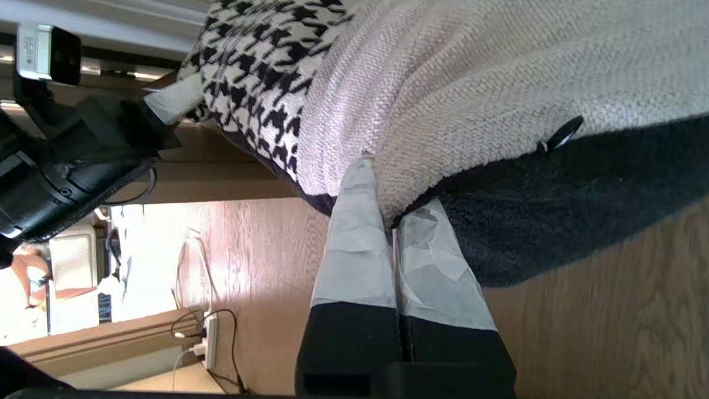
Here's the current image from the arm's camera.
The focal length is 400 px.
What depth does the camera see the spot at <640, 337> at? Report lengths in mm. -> 429 millimetres
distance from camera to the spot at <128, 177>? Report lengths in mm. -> 337 millimetres
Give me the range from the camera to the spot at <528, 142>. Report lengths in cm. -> 10.4 centimetres
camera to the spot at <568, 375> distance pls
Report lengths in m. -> 0.492 metres
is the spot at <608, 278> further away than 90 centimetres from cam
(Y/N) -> N
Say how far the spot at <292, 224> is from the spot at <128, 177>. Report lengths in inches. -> 24.4 inches
